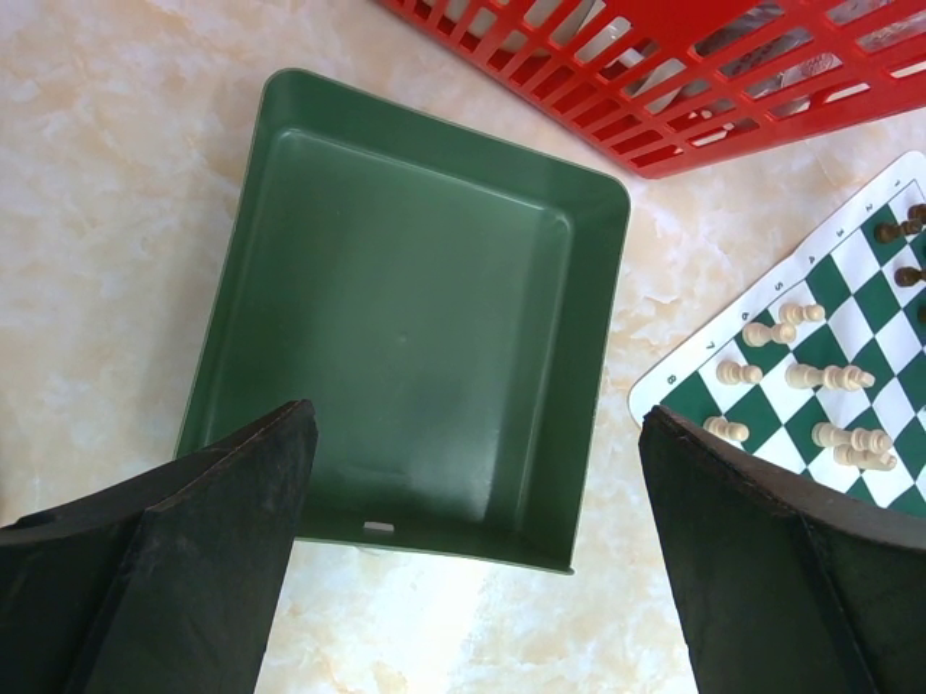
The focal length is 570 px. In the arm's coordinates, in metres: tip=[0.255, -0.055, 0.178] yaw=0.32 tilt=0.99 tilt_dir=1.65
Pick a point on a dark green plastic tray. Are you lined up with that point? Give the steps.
Dark green plastic tray: at (420, 275)
Going straight down, the gripper lands at: (371, 405)
Gap right in the image ≈ 0.025 m
Gap up in the image ≈ 0.072 m
Image right, in the arm's axes = (cos(yaw), sin(yaw)) = (cos(0.32), sin(0.32)) = (0.949, 0.315)
Image up, in the arm's axes = (-sin(yaw), cos(yaw)) = (-0.315, 0.949)
Move = gap right · image right + gap up · image up = 0.025 · (0.949, 0.315) + 0.072 · (-0.315, 0.949) = (0.001, 0.076) m
Goal = tip + move = (0.255, -0.055) + (0.001, 0.076) = (0.256, 0.021) m
Distance to move = √(0.001² + 0.076²) = 0.076 m
Lined up (within 0.02 m)? 0.076 ≥ 0.02, so no
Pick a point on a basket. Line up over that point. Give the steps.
Basket: at (673, 87)
Going straight down, the gripper lands at: (371, 405)
Gap right in the image ≈ 0.116 m
Gap up in the image ≈ 0.145 m
Image right, in the arm's axes = (cos(yaw), sin(yaw)) = (cos(0.32), sin(0.32)) = (0.949, 0.315)
Image up, in the arm's axes = (-sin(yaw), cos(yaw)) = (-0.315, 0.949)
Move = gap right · image right + gap up · image up = 0.116 · (0.949, 0.315) + 0.145 · (-0.315, 0.949) = (0.064, 0.174) m
Goal = tip + move = (0.255, -0.055) + (0.064, 0.174) = (0.319, 0.119) m
Distance to move = √(0.064² + 0.174²) = 0.185 m
Lined up to begin with (within 0.02 m)? 0.185 ≥ 0.02, so no
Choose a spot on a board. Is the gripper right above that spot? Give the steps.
Board: at (841, 271)
Going straight down, the gripper lands at: (371, 405)
Gap right in the image ≈ 0.341 m
Gap up in the image ≈ 0.095 m
Image right, in the arm's axes = (cos(yaw), sin(yaw)) = (cos(0.32), sin(0.32)) = (0.949, 0.315)
Image up, in the arm's axes = (-sin(yaw), cos(yaw)) = (-0.315, 0.949)
Move = gap right · image right + gap up · image up = 0.341 · (0.949, 0.315) + 0.095 · (-0.315, 0.949) = (0.294, 0.198) m
Goal = tip + move = (0.255, -0.055) + (0.294, 0.198) = (0.549, 0.143) m
Distance to move = √(0.294² + 0.198²) = 0.354 m
Lined up (within 0.02 m)? 0.354 ≥ 0.02, so no
